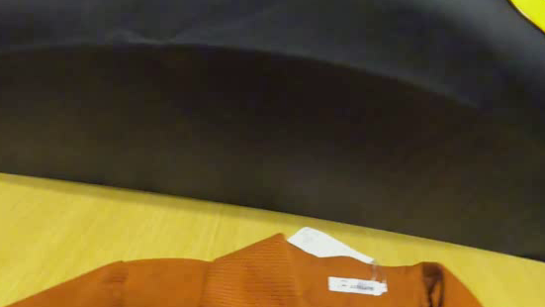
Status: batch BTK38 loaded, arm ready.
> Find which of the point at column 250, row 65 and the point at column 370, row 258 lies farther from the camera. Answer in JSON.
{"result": "point at column 370, row 258"}
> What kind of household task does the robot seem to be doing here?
Probably handling or folding clothes
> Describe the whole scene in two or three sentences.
An orange ribbed garment with white tags at its neckline lies on a yellowish, wood-like surface at the bottom of the view. A large dark shape fills most of the upper part of the picture. A bit of bright yellow shows in the top right corner.
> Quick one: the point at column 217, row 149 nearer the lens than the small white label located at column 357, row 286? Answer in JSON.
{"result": false}
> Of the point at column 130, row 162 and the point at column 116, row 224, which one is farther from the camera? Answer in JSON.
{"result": "point at column 130, row 162"}
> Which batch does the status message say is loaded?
BTK38
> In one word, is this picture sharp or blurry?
Blurry
